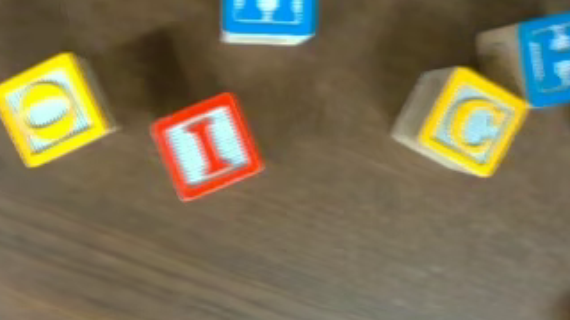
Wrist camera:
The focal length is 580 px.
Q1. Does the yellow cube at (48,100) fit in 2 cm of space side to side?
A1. No.

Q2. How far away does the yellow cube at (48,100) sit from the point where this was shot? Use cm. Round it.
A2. 20

